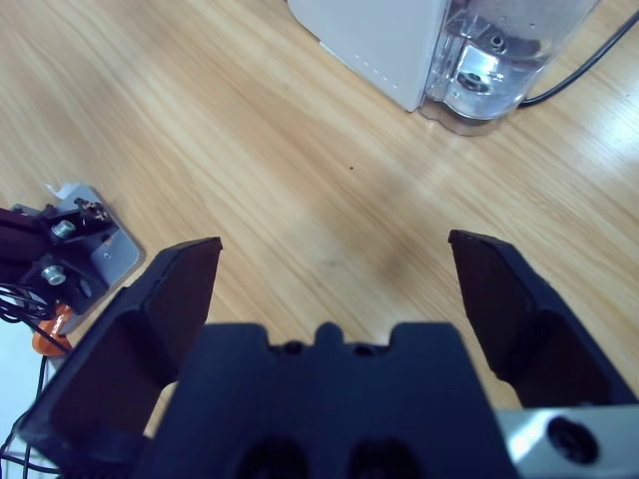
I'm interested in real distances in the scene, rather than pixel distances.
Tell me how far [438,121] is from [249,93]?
18.9 centimetres

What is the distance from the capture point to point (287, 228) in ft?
0.888

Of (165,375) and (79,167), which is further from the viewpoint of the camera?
(79,167)

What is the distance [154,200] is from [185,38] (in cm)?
18.9

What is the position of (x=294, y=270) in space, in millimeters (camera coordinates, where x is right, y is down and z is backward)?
(-30, 15, -262)

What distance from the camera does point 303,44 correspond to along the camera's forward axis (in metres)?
0.305

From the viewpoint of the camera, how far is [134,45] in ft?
1.089

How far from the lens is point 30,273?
0.238 metres

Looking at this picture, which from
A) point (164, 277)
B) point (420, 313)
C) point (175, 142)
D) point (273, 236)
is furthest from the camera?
point (175, 142)

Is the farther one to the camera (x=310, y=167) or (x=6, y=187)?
(x=6, y=187)

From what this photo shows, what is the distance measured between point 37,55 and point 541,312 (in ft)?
1.859

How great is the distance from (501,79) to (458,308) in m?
0.169

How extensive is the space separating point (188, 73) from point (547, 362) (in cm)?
38.6

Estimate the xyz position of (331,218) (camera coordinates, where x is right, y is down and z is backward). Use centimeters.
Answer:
(0.4, -3.2, -26.8)

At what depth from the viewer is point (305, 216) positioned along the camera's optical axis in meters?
0.271

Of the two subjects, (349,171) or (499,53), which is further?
(349,171)

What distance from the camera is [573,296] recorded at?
0.233 meters

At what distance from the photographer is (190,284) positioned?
3.79 inches

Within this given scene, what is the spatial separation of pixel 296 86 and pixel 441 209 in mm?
188

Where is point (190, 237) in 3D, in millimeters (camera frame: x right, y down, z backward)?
(-130, -16, -280)

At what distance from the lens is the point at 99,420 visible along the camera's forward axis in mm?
61

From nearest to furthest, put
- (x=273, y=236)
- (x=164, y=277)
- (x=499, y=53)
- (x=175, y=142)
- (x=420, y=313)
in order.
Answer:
(x=164, y=277) → (x=499, y=53) → (x=420, y=313) → (x=273, y=236) → (x=175, y=142)

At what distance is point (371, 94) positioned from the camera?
286 mm
